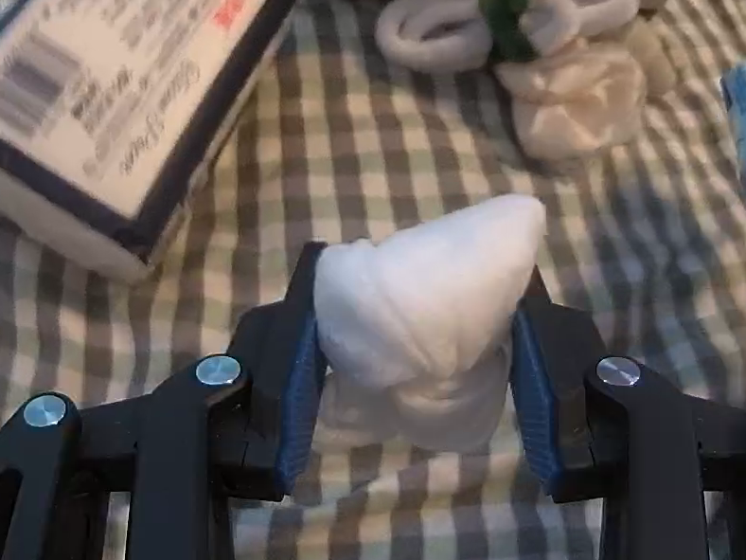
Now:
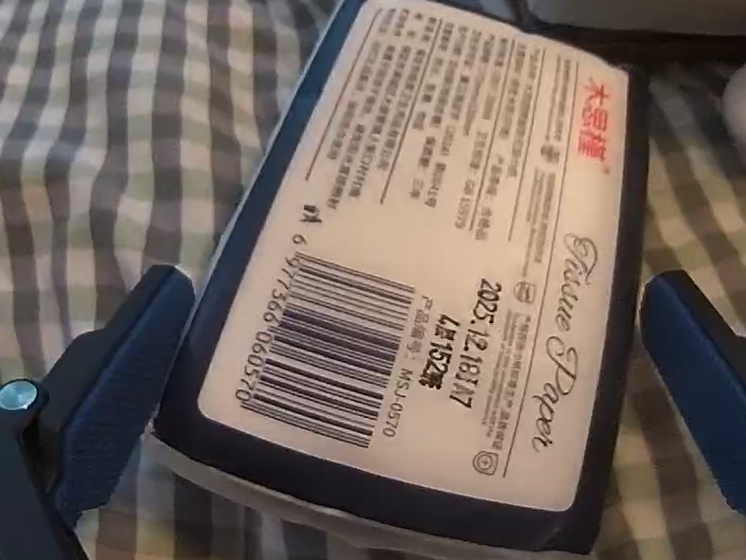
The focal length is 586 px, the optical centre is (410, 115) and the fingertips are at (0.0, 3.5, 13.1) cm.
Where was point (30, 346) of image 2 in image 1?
out of view
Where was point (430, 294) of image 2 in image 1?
[90, 67]
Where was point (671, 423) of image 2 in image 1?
[255, 229]
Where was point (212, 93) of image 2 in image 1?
out of view
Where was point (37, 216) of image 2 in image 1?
out of view
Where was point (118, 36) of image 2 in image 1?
out of view
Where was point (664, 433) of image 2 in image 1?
[249, 235]
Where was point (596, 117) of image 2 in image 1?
[234, 2]
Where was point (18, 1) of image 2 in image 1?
out of view
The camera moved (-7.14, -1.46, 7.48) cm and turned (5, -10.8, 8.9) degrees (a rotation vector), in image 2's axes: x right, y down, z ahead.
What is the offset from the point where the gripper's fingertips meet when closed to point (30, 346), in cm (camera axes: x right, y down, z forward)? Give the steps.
In image 1: out of view, so can't triangulate
Depth ≈ 12.8 cm
Right of the camera ≈ -10.6 cm
Down from the camera ≈ 6.4 cm
From the fingertips = (right, down, depth) − fingertips = (-10.6, 6.4, 12.8) − (0.0, 3.5, 13.1) = (-10.6, 2.9, -0.3) cm
If I closed now, would that point be between the fingertips? no
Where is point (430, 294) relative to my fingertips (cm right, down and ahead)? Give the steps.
In image 1: (90, 67)
Lens distortion: too large to triangulate
Depth ≈ 9.7 cm
Right of the camera = (x − centre x) × depth ÷ focal length = (430 − 410) × 9.7 ÷ 586 = 0.3 cm
Down from the camera = (y − centre y) × depth ÷ focal length = (294 − 115) × 9.7 ÷ 586 = 3.0 cm
From the fingertips = (right, down, depth) − fingertips = (0.3, 3.0, 9.7) − (0.0, 3.5, 13.1) = (0.3, -0.5, -3.4) cm
If I closed now, would that point be between the fingertips? maybe
